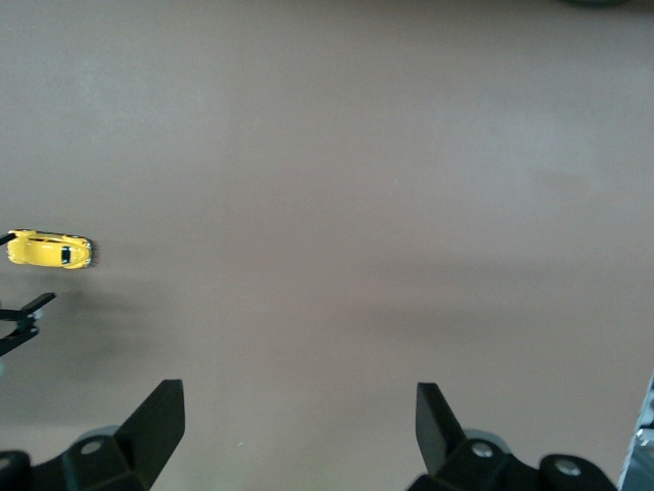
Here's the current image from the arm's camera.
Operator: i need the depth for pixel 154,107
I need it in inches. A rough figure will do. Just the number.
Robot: 21
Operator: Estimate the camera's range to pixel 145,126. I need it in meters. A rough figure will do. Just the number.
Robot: 0.55
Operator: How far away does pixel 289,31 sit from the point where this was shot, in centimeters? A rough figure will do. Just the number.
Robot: 54
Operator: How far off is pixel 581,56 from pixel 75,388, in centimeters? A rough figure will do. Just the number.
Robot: 92
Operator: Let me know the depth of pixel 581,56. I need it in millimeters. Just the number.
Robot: 574
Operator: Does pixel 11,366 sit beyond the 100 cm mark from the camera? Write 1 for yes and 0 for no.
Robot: 0
